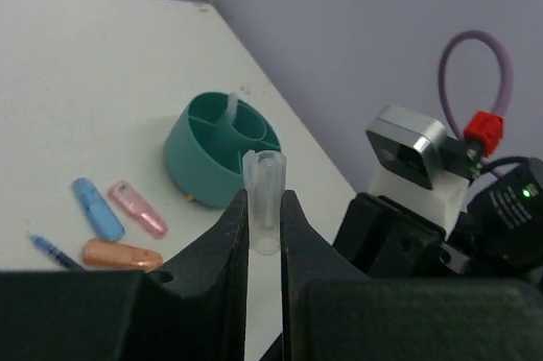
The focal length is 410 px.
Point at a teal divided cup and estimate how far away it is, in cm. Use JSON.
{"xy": [207, 146], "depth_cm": 54.2}
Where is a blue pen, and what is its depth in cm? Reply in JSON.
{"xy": [42, 243], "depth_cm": 40.5}
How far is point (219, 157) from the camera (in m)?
0.537
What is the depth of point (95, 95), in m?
0.570
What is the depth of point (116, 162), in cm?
52.2
